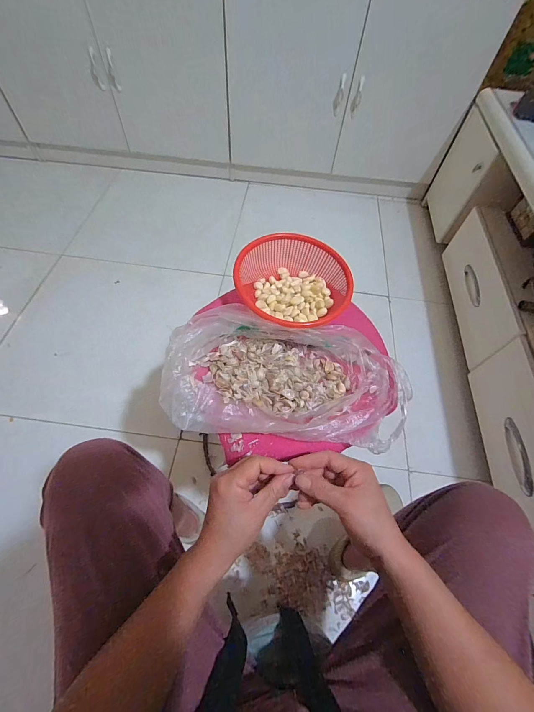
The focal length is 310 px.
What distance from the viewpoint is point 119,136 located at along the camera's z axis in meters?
1.198

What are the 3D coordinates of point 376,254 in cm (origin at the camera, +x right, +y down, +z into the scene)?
(43.4, -40.2, 120.7)

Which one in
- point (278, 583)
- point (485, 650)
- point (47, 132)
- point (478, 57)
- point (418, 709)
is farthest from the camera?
point (47, 132)

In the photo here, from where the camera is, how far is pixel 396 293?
3.605 feet

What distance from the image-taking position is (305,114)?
1120mm

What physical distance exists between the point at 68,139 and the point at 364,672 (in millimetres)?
1728

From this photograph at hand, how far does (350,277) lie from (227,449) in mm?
295

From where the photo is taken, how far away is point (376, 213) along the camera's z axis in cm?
131.4

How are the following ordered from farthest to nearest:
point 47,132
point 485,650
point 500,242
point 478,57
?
point 47,132 → point 478,57 → point 500,242 → point 485,650

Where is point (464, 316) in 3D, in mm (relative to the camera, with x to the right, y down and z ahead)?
(626, -127, 969)

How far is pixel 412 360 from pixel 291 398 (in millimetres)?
720

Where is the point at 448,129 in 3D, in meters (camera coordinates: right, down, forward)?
(0.703, -0.874, 1.181)

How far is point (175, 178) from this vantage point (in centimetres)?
132.7

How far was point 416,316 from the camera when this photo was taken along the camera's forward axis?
1.057m

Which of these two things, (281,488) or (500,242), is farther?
(500,242)

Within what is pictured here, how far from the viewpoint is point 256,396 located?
0.392 meters

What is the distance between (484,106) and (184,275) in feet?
3.811

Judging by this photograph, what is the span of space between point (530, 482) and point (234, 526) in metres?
0.713

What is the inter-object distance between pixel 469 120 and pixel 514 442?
1144 millimetres

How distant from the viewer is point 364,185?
4.586ft

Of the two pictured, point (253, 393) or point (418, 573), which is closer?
point (418, 573)

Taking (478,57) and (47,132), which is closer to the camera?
(478,57)

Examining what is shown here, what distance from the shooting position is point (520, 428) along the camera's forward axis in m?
0.697
